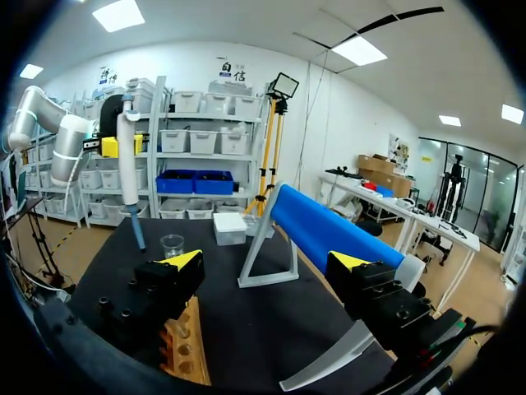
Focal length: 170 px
**To grasp the white box @ (228, 224), what opening width is needed?
1: 2.5 in 2: 4.3 in**
2

**Depth reading at the white box @ (228, 224)?
1: 5.4 in 2: 8.8 in 3: 14.2 in 4: 22.9 in**
4

